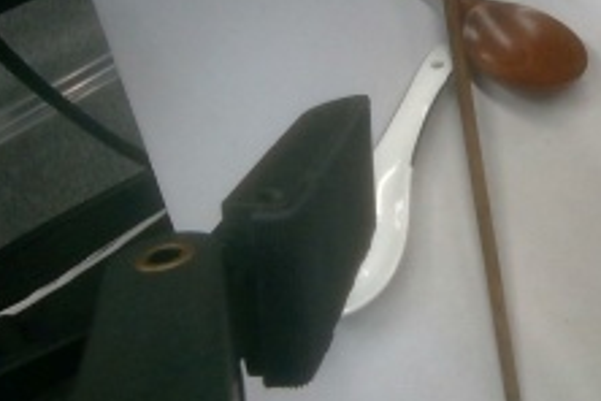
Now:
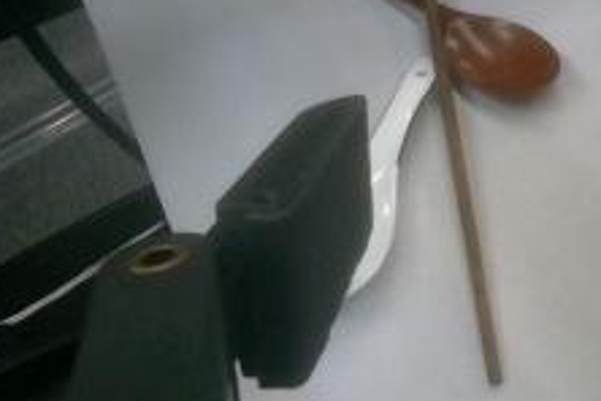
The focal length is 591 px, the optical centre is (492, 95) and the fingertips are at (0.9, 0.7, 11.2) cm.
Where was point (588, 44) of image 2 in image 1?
out of view
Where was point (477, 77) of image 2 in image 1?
[498, 69]
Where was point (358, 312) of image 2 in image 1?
[369, 324]
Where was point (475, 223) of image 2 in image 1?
[493, 229]
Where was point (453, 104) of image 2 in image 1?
[471, 98]
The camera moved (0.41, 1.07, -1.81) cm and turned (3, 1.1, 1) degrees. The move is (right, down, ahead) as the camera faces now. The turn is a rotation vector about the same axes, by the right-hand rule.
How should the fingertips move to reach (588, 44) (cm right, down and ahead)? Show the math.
Match in image 1: out of view, so can't triangulate
Depth by eye ≈ 28.7 cm
Right of the camera = (x − centre x) × depth ÷ focal length = (588 − 492) × 28.7 ÷ 591 = 4.7 cm
Down from the camera = (y − centre y) × depth ÷ focal length = (44 − 95) × 28.7 ÷ 591 = -2.5 cm
From the fingertips = (right, down, depth) − fingertips = (4.7, -2.5, 28.7) − (0.9, 0.7, 11.2) = (3.8, -3.2, 17.5) cm
If I closed now, would that point be between the fingertips? no
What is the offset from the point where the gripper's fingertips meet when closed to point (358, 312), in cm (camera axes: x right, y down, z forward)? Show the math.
Match in image 1: (369, 324)
Lens distortion: small
Without the rotation = (369, 324) rotated by (-3, -1.1, -1) degrees = (359, 364)
Disparity in y = 364 − 312 = 52 px
Pixels from centre = 364 − 95 = 269 px
Depth = (focal length × move down − pixels from centre × move ahead) ÷ disparity = (591 × 1.07 − 269 × (-1.81)) ÷ 52 = (632.37 − (-486.89)) ÷ 52 = 1119.26 ÷ 52 = 21.5 cm
Right of the camera = (x − centre x) × depth ÷ focal length = (358 − 492) × 21.5 ÷ 591 = -4.9 cm
Down from the camera = (y − centre y) × depth ÷ focal length = (312 − 95) × 21.5 ÷ 591 = 7.9 cm
From the fingertips = (right, down, depth) − fingertips = (-4.9, 7.9, 21.5) − (0.9, 0.7, 11.2) = (-5.8, 7.2, 10.3) cm
If I closed now, would that point be between the fingertips? no
